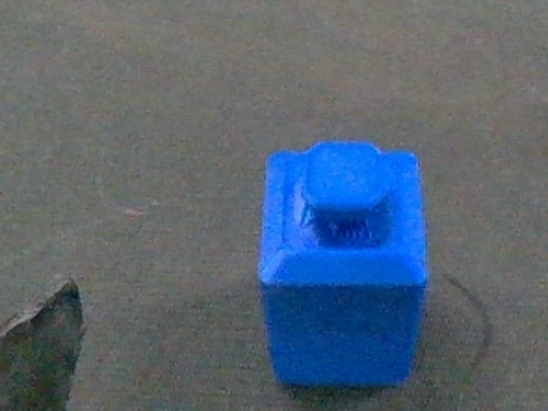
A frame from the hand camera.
**Question:** please estimate depth for point (482, 54)
Reply in plain English.
**Answer:** The image puts point (482, 54) at a depth of 352mm.

**Question:** please estimate depth for point (142, 363)
Reply in plain English.
**Answer:** The image puts point (142, 363) at a depth of 266mm.

**Question:** please estimate depth for point (155, 398)
Reply in plain English.
**Answer:** The image puts point (155, 398) at a depth of 258mm.

